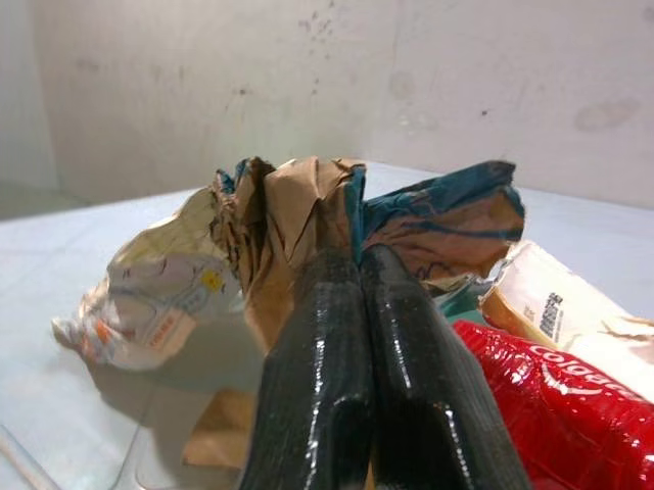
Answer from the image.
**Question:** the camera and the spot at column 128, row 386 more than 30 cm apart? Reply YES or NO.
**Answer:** NO

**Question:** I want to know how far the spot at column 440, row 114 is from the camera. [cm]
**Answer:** 81.0 cm

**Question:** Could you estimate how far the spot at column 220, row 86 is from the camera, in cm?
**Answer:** 101.9 cm

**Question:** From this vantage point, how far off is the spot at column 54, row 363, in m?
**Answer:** 0.200 m

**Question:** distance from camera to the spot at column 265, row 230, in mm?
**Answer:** 125 mm

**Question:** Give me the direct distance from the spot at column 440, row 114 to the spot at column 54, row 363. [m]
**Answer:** 0.770 m

